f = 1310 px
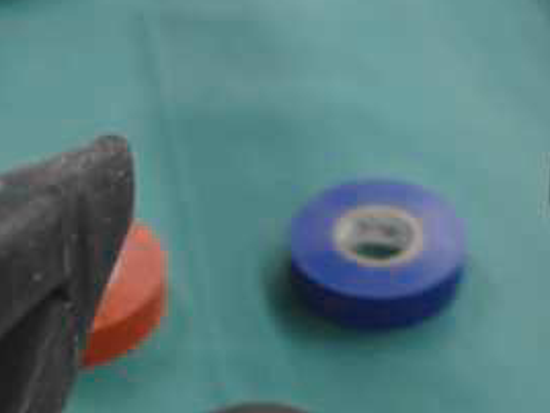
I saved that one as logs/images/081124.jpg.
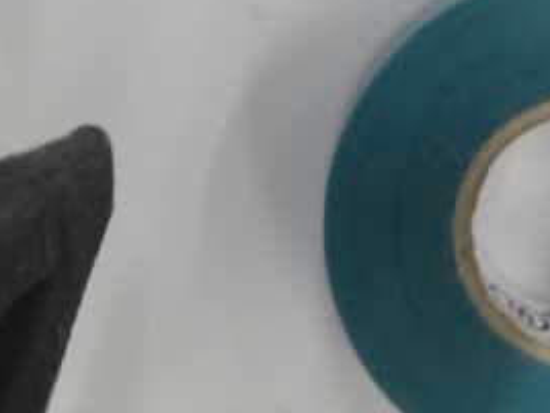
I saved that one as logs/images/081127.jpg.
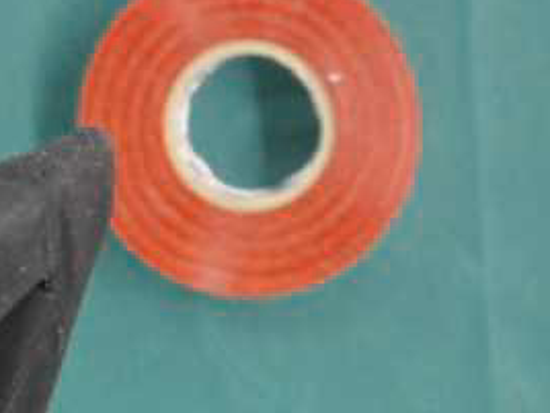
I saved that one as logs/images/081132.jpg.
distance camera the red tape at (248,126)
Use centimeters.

30.6 cm.

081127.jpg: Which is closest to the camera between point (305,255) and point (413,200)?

Should be point (413,200).

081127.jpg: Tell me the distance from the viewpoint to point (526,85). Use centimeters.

I'd say 16.5 cm.

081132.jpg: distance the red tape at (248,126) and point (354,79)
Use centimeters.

I get 3.2 cm.

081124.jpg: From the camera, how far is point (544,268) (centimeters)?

I'd estimate 56.1 cm.

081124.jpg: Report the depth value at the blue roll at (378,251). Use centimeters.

56.9 cm or so.

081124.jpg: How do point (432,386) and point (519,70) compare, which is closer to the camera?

point (432,386)

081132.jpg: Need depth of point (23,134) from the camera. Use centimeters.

Depth: 30.8 cm.

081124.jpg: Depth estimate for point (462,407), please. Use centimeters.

50.2 cm from the camera.

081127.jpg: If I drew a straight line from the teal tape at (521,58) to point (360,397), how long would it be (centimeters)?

Roughly 6.3 cm in a straight line.

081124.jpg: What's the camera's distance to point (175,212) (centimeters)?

Looks like 59.0 cm.

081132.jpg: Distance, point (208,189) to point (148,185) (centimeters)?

I'd say 1.3 cm.

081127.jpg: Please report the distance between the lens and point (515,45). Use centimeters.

Its depth is about 16.4 cm.

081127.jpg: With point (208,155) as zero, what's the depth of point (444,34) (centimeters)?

Just about -2.9 cm.

